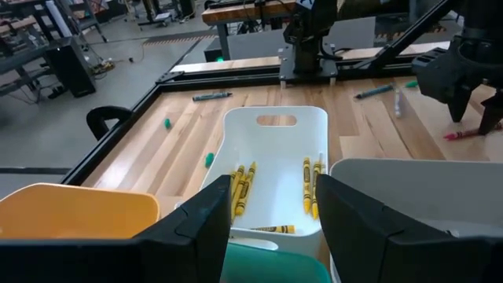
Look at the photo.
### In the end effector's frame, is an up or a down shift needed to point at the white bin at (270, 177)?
Shift down.

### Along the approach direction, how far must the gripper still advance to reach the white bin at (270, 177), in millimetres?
Around 228 millimetres to go.

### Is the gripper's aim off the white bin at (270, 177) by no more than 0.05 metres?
No

